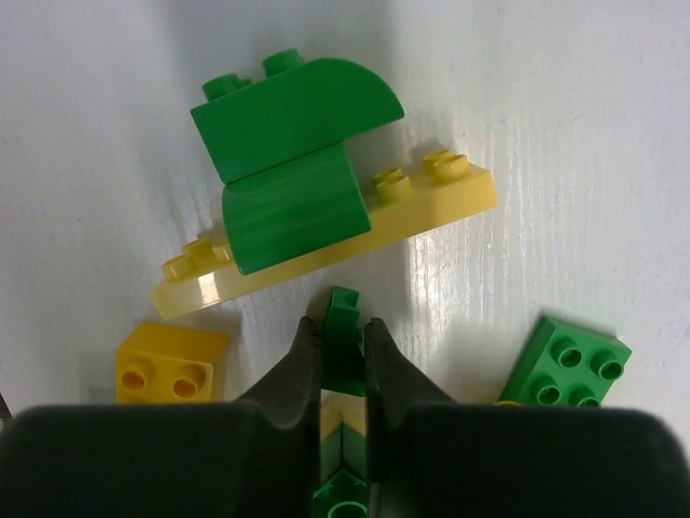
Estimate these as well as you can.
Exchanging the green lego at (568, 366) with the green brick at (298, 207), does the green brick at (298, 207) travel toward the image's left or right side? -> Right.
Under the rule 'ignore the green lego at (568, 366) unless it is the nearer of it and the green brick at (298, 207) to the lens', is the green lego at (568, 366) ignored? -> Yes.
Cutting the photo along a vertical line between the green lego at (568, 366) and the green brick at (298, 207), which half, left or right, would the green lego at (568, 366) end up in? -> Right.
